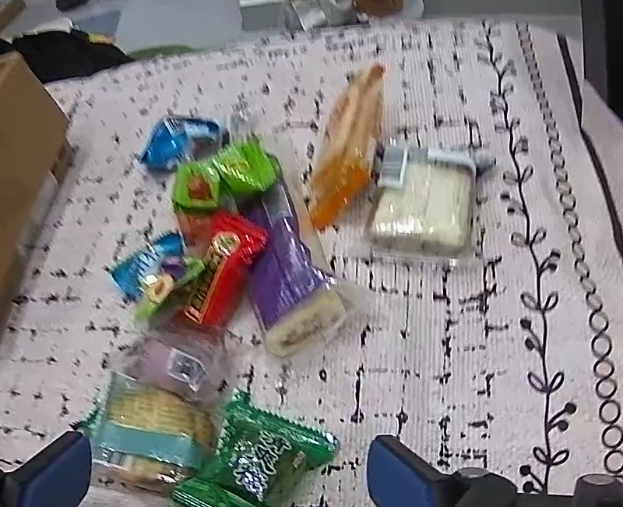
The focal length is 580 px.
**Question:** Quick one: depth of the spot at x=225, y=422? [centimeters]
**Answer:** roughly 26.2 centimeters

